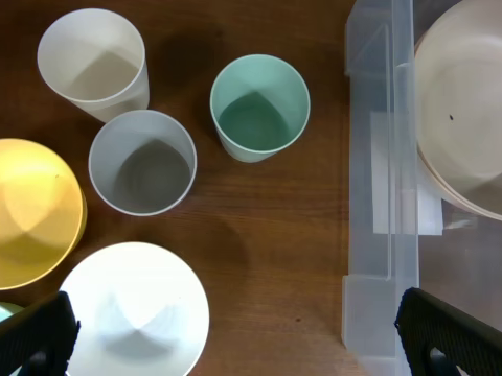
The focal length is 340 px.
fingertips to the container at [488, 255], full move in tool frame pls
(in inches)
9.9 right / 5.4 down / 8.1 forward
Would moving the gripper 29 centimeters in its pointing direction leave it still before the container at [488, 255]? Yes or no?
No
